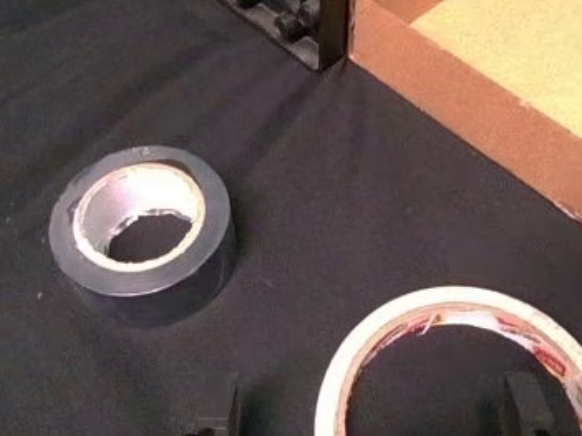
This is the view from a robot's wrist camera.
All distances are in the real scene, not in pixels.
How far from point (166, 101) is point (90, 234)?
roughly 81mm

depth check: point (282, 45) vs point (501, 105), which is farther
point (282, 45)

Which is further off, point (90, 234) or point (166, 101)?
point (166, 101)

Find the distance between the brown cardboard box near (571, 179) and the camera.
roughly 228mm

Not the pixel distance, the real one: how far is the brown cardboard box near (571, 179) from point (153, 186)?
roughly 150mm

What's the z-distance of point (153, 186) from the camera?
roughly 237mm

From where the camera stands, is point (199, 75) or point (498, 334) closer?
point (498, 334)

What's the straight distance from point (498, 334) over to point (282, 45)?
roughly 159mm

